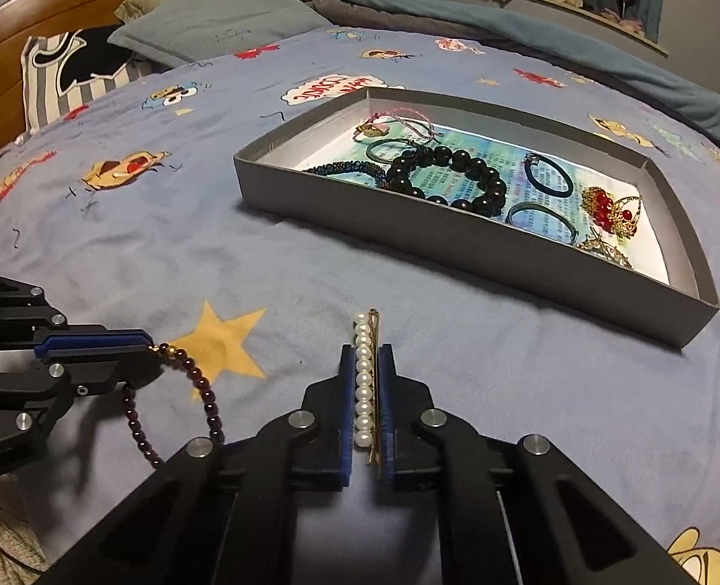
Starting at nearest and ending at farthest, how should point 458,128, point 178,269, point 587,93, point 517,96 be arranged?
point 178,269 < point 458,128 < point 517,96 < point 587,93

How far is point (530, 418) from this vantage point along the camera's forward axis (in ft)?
0.335

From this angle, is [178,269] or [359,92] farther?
[359,92]

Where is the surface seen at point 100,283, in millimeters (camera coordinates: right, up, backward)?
(-159, 3, -154)

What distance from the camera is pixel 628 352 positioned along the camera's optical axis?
114 millimetres

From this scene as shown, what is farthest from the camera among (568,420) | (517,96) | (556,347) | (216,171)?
(517,96)

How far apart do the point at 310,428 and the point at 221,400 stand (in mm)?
63

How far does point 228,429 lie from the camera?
11.4cm

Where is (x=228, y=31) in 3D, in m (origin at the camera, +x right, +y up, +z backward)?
(-0.350, 0.680, -0.601)

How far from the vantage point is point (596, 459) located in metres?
0.086

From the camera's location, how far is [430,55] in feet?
1.842

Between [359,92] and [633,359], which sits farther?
[359,92]

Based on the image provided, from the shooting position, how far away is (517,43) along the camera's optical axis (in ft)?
2.426

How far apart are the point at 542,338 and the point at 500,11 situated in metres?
1.182

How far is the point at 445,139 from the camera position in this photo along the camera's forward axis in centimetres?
26.1

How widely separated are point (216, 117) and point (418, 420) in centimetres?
38.8

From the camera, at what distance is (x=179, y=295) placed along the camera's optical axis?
0.151 m

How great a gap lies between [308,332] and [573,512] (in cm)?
11.5

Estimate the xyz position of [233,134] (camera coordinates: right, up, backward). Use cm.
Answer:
(-12.9, 15.8, -28.5)

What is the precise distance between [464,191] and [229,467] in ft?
0.664

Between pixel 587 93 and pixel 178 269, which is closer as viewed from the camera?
pixel 178 269

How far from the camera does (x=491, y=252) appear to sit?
138 millimetres

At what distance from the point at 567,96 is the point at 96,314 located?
726 mm
